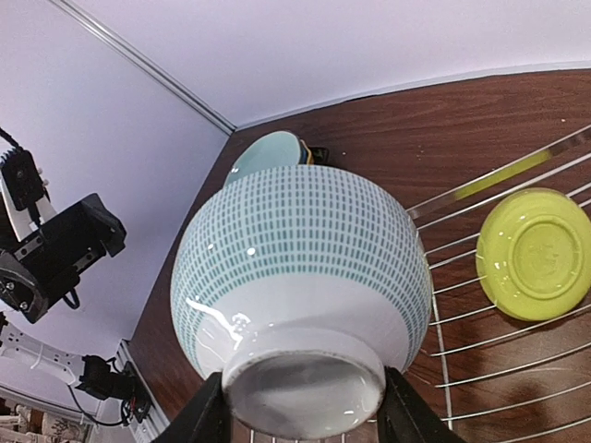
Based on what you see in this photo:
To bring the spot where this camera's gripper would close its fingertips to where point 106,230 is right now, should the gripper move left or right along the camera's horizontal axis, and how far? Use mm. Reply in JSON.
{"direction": "left", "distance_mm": 178}

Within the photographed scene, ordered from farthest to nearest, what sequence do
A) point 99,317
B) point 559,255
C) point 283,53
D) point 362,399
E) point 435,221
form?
1. point 99,317
2. point 283,53
3. point 435,221
4. point 559,255
5. point 362,399

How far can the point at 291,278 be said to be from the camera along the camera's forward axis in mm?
80

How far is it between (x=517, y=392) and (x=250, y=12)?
26.41 inches

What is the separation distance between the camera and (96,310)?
2.324 ft

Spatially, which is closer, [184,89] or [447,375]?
[447,375]

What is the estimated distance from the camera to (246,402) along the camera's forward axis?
0.256 ft

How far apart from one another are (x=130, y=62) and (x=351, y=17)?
2.128 ft

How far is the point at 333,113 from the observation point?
0.590 m

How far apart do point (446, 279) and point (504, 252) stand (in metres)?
0.112

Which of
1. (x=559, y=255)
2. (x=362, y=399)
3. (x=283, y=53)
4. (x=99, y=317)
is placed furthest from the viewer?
(x=99, y=317)

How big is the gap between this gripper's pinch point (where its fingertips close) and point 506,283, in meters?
0.177

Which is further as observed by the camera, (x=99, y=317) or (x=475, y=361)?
(x=99, y=317)

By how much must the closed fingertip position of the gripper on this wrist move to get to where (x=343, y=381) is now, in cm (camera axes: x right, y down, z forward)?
(1.0, -1.1, -1.6)

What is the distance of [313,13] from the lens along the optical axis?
44.9 cm

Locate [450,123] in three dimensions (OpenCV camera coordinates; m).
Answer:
(0.209, -0.134, 0.388)

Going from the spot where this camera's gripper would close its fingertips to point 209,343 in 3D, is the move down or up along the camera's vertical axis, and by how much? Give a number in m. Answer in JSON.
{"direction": "up", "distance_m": 0.018}

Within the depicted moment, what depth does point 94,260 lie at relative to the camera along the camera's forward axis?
0.273m

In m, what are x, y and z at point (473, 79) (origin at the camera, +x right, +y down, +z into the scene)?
(0.262, -0.211, 0.392)

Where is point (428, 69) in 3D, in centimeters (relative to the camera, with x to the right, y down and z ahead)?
(21.6, -25.3, 45.8)

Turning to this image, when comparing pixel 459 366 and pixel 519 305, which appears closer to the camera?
pixel 519 305

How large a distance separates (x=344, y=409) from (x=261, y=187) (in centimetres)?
7.1

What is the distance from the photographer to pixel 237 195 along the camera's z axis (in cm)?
9.5

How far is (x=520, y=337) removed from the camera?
218 millimetres

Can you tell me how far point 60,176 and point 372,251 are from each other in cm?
84.3

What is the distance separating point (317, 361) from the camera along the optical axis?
2.91 inches

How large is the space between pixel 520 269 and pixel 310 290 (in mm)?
186
